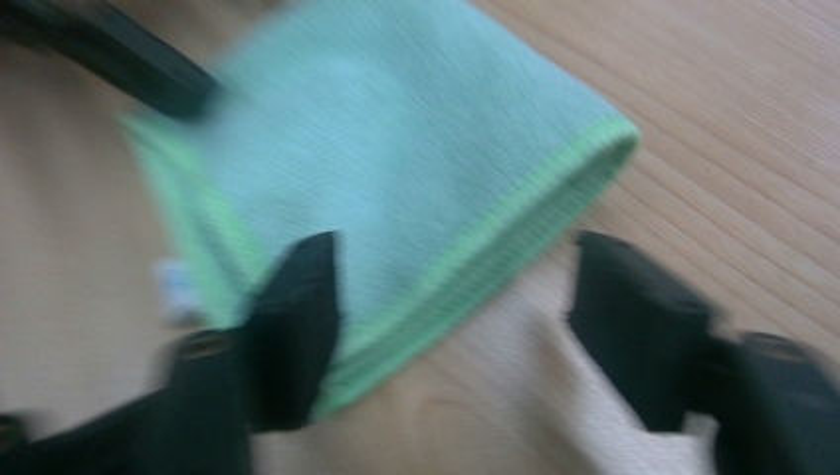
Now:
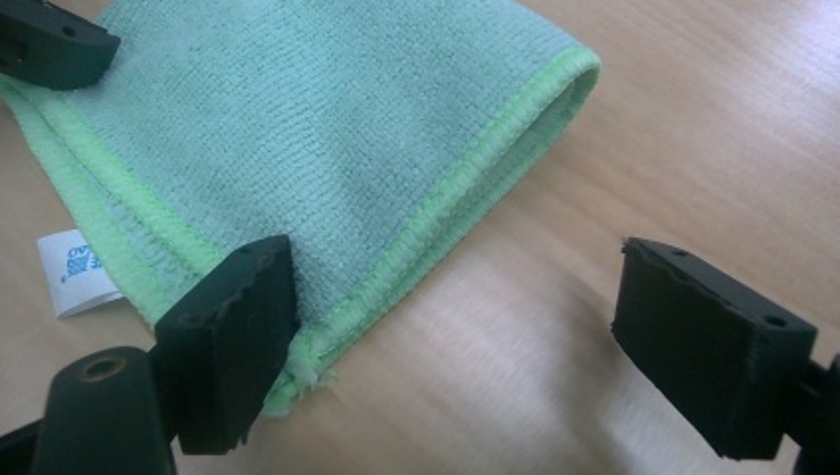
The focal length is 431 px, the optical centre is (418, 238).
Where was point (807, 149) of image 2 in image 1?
out of view
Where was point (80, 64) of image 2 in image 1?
moved
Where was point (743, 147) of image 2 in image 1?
out of view
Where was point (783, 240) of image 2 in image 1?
out of view
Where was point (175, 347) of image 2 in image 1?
on the gripper
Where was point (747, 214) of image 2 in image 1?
out of view
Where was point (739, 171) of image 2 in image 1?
out of view
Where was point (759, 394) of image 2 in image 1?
on the gripper
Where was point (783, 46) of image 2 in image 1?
out of view
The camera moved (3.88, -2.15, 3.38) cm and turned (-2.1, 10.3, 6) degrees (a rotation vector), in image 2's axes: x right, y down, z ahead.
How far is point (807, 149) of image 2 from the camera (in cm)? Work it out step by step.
Match in image 1: out of view, so can't triangulate
Estimated depth ≈ 13.1 cm
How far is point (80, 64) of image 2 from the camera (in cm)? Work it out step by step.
Match in image 1: it moved, so can't triangulate
Estimated depth ≈ 11.5 cm
